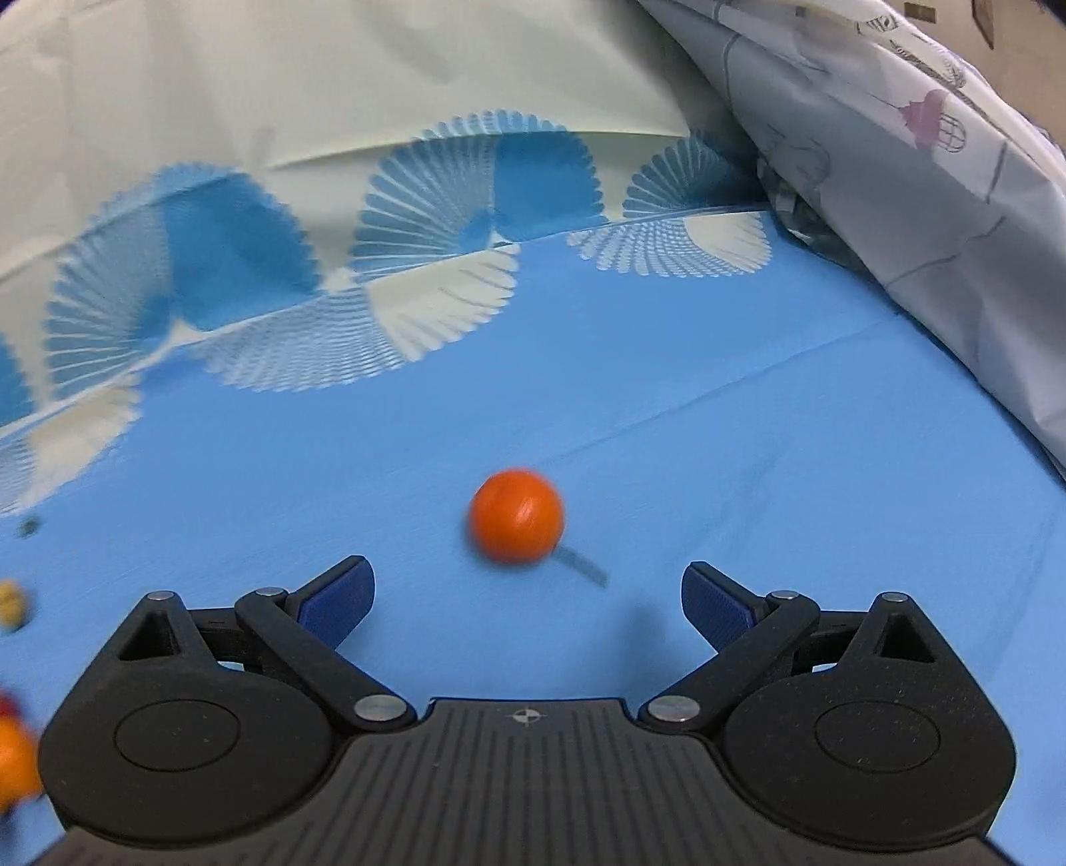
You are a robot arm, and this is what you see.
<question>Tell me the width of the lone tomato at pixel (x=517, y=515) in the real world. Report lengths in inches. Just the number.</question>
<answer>1.5</answer>
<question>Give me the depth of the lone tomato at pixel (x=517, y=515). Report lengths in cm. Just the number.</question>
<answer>17.9</answer>
